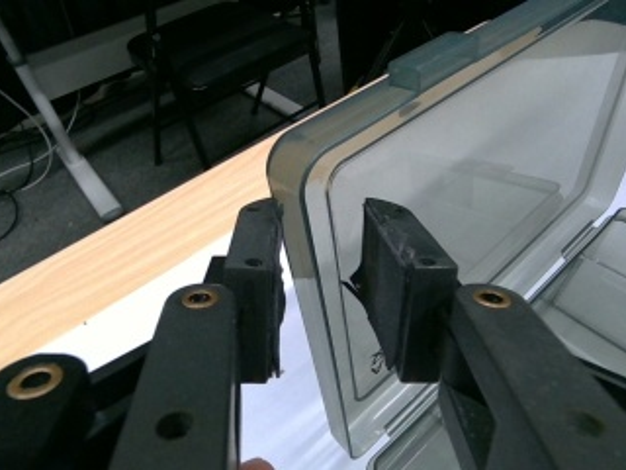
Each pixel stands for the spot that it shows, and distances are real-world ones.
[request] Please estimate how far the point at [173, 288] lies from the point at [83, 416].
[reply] 8.6 in
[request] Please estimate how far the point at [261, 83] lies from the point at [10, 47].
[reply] 30.8 in
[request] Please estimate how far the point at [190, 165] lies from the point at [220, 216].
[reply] 46.7 in
